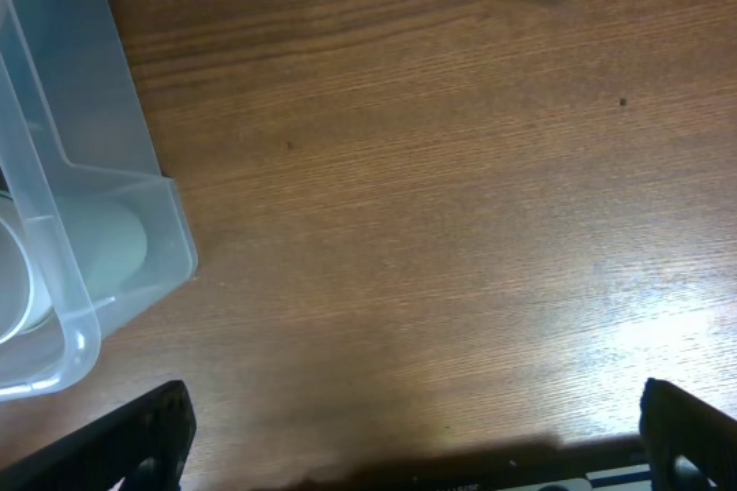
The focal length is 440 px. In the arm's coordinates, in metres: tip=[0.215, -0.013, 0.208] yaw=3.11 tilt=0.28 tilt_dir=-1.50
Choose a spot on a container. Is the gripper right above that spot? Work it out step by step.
Container: at (97, 202)
Spot straight below the gripper: (417, 248)
Error right in the image: about -0.198 m
Error up in the image: about 0.034 m
Image right, in the arm's axes = (cos(yaw), sin(yaw)) = (cos(3.11), sin(3.11)) = (-1.000, 0.032)
Image up, in the arm's axes = (-sin(yaw), cos(yaw)) = (-0.032, -1.000)
Move = error right * image right + error up * image up = -0.198 * (-1.000, 0.032) + 0.034 * (-0.032, -1.000) = (0.197, -0.040) m
Target = tip + move = (0.215, -0.013) + (0.197, -0.040) = (0.412, -0.053) m
Length of the move = sqrt(0.197^2 + (-0.040)^2) = 0.201 m
Lined up (within 0.02 m)? 0.201 >= 0.02, so no
